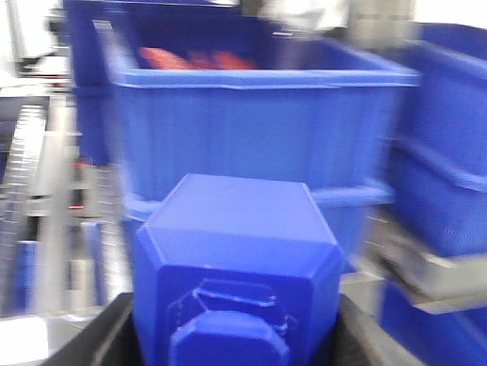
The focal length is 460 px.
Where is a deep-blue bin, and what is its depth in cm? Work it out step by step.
Location: (463, 212)
Edge pixels: (449, 256), (470, 173)
Span in pixels = sqrt((470 - 449)**2 + (256 - 173)**2) = 86 px
True span ~ 13.8 cm
Distance from the camera = focal length * true span / span in pixels = 460 * 13.8 / 86 = 73.8 cm
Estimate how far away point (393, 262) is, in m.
0.81
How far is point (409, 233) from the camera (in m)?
0.80
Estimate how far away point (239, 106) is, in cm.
55.0
